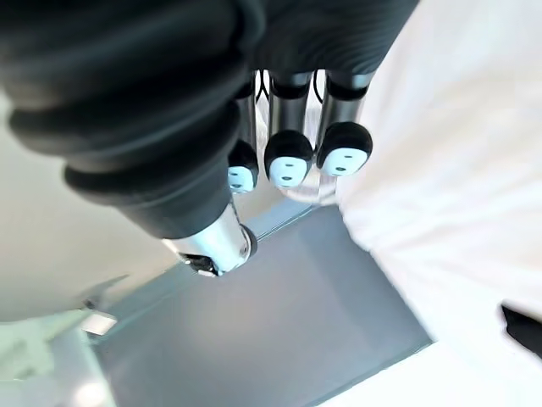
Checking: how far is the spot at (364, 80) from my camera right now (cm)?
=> 10.2 centimetres
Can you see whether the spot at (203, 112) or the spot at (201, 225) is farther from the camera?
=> the spot at (201, 225)
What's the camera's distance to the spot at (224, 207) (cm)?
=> 10.8 centimetres
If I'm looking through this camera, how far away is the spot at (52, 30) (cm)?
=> 4.1 centimetres
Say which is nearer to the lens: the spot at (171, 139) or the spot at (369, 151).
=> the spot at (171, 139)
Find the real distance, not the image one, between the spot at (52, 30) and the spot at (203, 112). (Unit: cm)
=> 3.0 centimetres
